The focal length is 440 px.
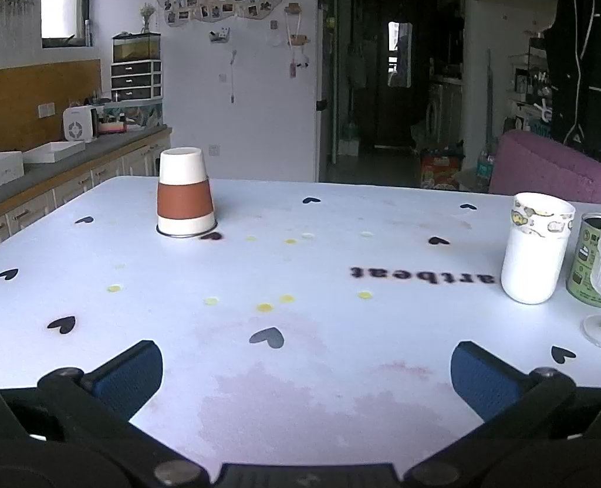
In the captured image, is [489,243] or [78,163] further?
[78,163]

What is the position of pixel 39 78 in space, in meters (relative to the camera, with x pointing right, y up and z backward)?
(-1.568, 0.990, -2.154)

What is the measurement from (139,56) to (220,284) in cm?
272.0

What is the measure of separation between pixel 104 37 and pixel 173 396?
3149 millimetres

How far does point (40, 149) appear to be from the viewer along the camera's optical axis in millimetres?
2009

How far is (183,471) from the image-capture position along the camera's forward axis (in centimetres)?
6.1

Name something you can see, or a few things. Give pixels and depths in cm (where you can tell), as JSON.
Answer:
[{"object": "white table", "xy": [307, 284], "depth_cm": 42.2}, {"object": "brown sleeve", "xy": [185, 192], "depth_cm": 51.4}, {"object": "counter", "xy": [21, 194], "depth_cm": 151.0}, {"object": "green can", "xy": [588, 260]}]

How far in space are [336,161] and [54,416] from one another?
13.378ft

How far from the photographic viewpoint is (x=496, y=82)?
2362 mm

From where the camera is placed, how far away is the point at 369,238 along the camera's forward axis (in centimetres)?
53.0

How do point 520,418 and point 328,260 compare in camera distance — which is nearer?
point 520,418

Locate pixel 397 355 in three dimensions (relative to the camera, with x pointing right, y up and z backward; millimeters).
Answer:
(73, -85, -320)

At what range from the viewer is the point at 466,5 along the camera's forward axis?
2.438 m

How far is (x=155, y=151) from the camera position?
2728 millimetres

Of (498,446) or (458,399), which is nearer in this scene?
(498,446)

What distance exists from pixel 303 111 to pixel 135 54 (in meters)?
1.205

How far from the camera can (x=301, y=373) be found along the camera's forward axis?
11.91 inches

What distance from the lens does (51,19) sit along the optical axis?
2.226 meters
